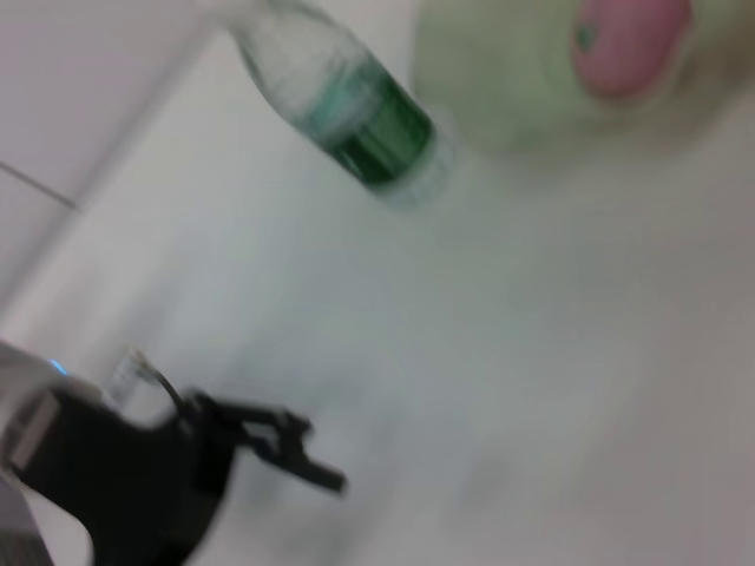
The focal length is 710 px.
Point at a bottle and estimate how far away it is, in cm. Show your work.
Position in the image: (315, 73)
Edge pixels: (297, 129), (372, 55)
Size in the image = √((372 − 297)² + (129 − 55)²) = 105 px
Real size ≈ 5.6 cm
Depth = focal length × real size ÷ size in the image = 710 × 5.6 ÷ 105 = 37.9 cm
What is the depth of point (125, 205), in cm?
71.5
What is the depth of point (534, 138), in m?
0.421
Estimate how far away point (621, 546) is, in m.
0.287
